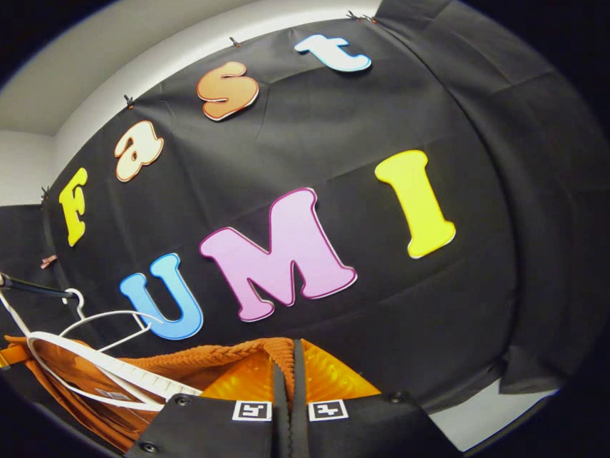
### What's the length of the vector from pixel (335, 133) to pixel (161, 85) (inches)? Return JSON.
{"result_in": 28.4}

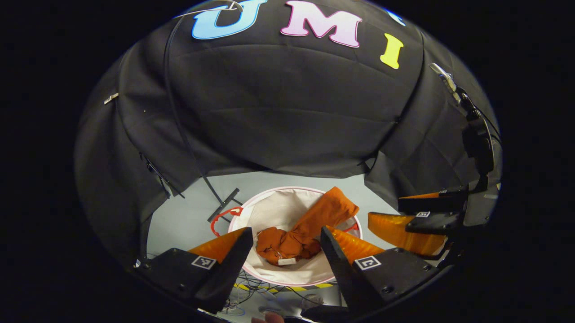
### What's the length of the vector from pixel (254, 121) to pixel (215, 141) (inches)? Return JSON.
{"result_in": 10.0}

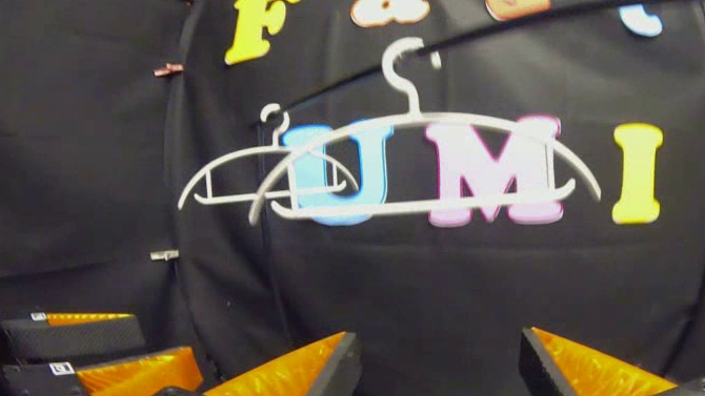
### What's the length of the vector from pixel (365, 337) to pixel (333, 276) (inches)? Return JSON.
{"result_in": 9.1}

